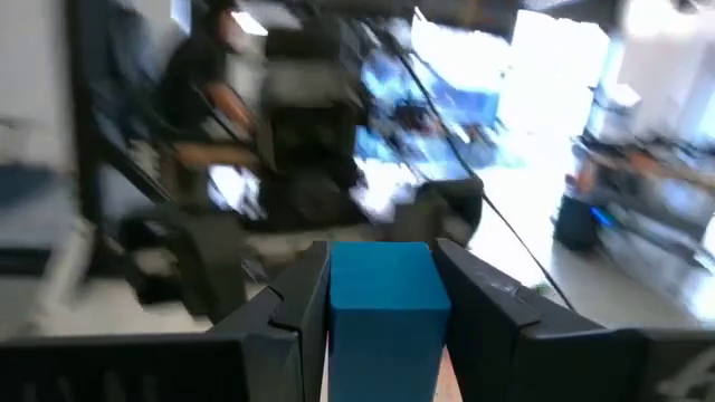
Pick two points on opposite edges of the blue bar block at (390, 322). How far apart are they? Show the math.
Actual span ≈ 2.8 cm
Edge pixels: (331, 322), (446, 322)
Span in the image = 446 - 331 = 115 px
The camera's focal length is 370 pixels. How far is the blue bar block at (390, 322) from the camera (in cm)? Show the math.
Distance = focal length · actual span / span in the image = 370 · 2.8 / 115 = 9.0 cm
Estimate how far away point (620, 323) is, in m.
2.115
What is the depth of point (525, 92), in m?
3.724
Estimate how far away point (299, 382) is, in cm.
6.2
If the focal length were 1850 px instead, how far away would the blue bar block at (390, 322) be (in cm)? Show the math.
Distance = focal length · actual span / span in the image = 1850 · 2.8 / 115 = 45.0 cm
